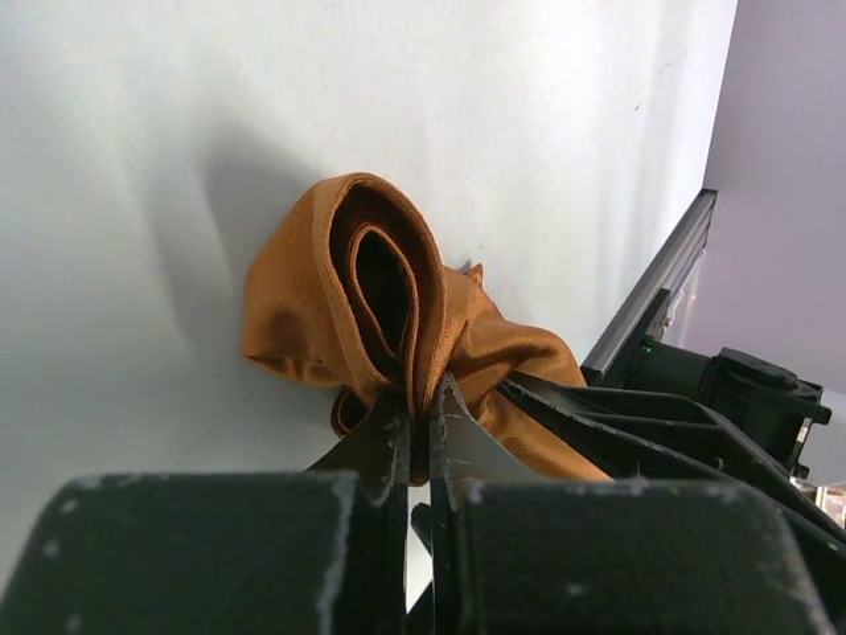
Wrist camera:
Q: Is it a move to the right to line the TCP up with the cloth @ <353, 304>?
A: No
